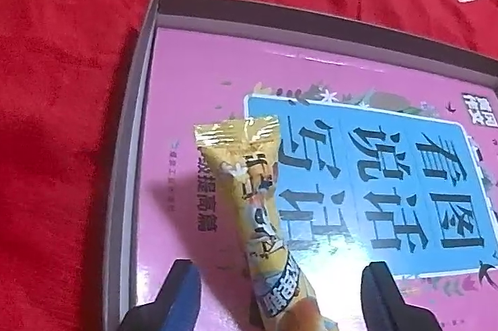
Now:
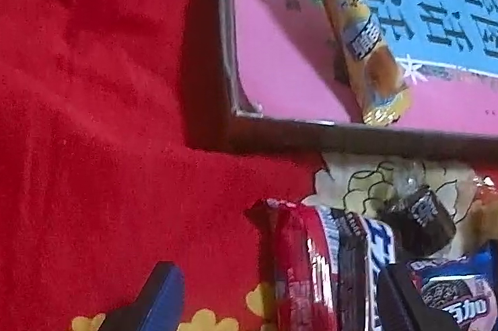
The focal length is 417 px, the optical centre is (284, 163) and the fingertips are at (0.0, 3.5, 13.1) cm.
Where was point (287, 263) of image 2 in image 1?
out of view
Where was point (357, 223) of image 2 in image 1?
out of view
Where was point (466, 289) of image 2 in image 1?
out of view
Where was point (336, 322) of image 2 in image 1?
out of view
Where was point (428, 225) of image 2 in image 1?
out of view
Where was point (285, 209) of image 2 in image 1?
out of view
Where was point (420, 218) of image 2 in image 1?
out of view
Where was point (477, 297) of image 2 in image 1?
out of view
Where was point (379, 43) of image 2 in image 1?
[295, 299]
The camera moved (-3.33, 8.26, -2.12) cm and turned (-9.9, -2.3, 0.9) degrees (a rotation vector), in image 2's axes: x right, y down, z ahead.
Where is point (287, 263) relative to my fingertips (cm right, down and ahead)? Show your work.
Match in image 1: out of view, so can't triangulate
Depth by eye ≈ 15.4 cm
Right of the camera = (x - centre x) * depth / focal length = (287 - 284) * 15.4 / 417 = 0.1 cm
Down from the camera = (y - centre y) * depth / focal length = (263 - 163) * 15.4 / 417 = 3.7 cm
Offset = (right, down, depth) - fingertips = (0.1, 3.7, 15.4) - (0.0, 3.5, 13.1) = (0.1, 0.2, 2.3) cm
Would closing now pinch that exact spot? no
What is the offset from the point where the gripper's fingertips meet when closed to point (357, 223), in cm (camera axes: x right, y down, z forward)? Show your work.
Match in image 1: out of view, so can't triangulate
Depth by eye ≈ 16.7 cm
Right of the camera = (x - centre x) * depth / focal length = (357 - 284) * 16.7 / 417 = 2.9 cm
Down from the camera = (y - centre y) * depth / focal length = (223 - 163) * 16.7 / 417 = 2.4 cm
Offset = (right, down, depth) - fingertips = (2.9, 2.4, 16.7) - (0.0, 3.5, 13.1) = (2.9, -1.1, 3.6) cm
Would closing now pinch that exact spot? no
